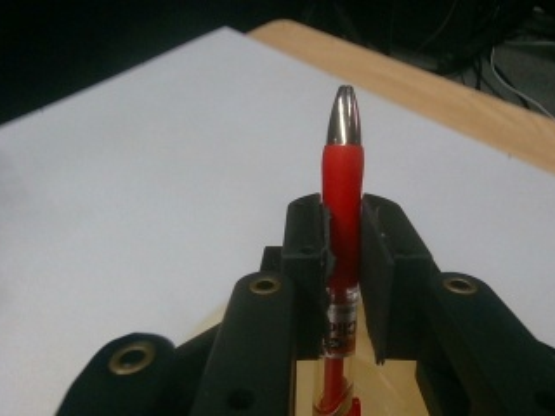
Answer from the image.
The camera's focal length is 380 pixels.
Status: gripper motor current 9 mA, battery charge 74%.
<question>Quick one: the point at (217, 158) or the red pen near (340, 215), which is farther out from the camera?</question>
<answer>the point at (217, 158)</answer>
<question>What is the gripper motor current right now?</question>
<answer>It's 9 mA.</answer>
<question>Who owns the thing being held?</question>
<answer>I can't tell from the photo.</answer>
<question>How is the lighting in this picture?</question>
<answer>The lighting is rather dim, with a very dark background and a slightly grainy look.</answer>
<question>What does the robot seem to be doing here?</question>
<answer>The gripper seems to be holding a red pen upright between its jaws.</answer>
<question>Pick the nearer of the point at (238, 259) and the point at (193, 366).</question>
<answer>the point at (193, 366)</answer>
